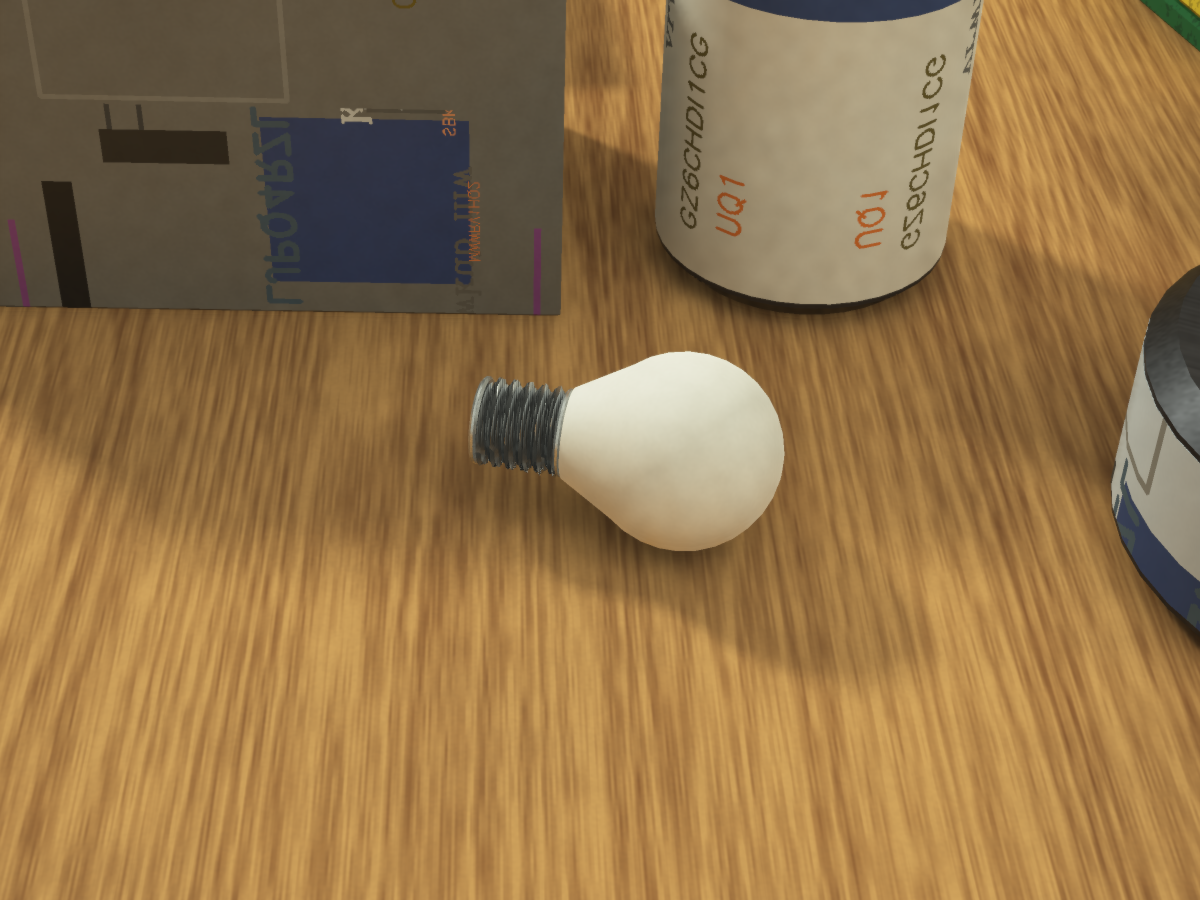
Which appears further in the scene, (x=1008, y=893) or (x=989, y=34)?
(x=989, y=34)

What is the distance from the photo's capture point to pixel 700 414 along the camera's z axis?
0.286m

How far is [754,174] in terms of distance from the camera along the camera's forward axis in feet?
1.101

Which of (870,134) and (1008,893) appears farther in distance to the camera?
(870,134)

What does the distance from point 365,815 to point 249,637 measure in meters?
0.038

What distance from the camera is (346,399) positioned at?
332 millimetres

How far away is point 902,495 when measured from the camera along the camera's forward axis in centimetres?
31.7

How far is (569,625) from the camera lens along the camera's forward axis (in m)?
0.292

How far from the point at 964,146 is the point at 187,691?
0.202 meters

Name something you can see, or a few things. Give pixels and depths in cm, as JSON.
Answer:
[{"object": "bulb", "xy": [645, 445], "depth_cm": 28.7}]

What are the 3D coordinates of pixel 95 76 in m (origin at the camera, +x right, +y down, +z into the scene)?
(-0.081, -0.060, 0.322)

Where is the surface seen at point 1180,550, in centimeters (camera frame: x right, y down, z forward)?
(8.2, 1.4, 28.6)

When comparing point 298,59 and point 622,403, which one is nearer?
point 622,403

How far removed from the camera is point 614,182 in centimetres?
38.8

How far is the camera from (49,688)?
0.916 feet

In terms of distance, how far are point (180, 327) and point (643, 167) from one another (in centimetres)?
9.9

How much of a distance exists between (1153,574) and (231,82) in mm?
162

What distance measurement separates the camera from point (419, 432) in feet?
1.070
